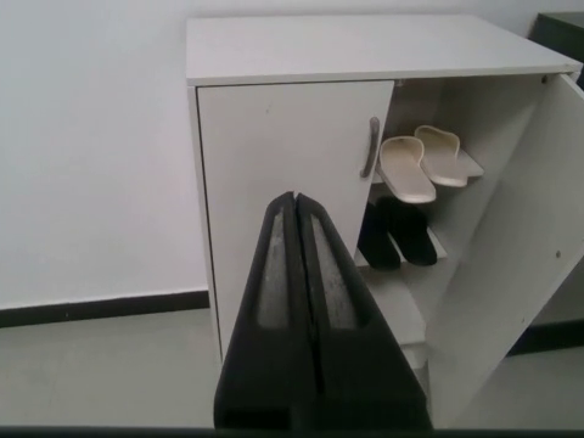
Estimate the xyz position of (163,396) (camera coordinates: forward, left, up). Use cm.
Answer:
(89.0, 29.5, -40.7)

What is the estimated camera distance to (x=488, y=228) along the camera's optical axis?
696 mm

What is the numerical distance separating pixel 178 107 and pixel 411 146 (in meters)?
0.409

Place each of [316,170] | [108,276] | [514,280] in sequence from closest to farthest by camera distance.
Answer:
[316,170], [514,280], [108,276]

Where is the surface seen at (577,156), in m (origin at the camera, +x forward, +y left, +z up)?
(0.532, -0.361, 0.079)

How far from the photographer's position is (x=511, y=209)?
64.8 centimetres

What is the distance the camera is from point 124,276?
3.100 ft

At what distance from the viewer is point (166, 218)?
0.859 m

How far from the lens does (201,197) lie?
19.96 inches

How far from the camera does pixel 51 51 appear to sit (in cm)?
60.9

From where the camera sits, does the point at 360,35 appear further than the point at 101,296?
No

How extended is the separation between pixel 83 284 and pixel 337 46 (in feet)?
2.611

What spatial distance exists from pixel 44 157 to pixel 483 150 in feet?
2.570

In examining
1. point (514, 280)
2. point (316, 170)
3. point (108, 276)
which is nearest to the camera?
point (316, 170)

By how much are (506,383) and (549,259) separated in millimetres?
563

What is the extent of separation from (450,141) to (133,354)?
84.6 centimetres

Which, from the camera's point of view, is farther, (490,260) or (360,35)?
(490,260)

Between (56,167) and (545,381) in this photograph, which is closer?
(56,167)

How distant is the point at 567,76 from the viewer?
0.528m

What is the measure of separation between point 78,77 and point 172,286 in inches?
21.49

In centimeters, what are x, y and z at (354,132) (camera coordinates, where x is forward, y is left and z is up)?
(50.7, -7.7, 10.8)

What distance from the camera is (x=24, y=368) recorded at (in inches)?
35.63

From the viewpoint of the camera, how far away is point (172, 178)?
0.795 metres
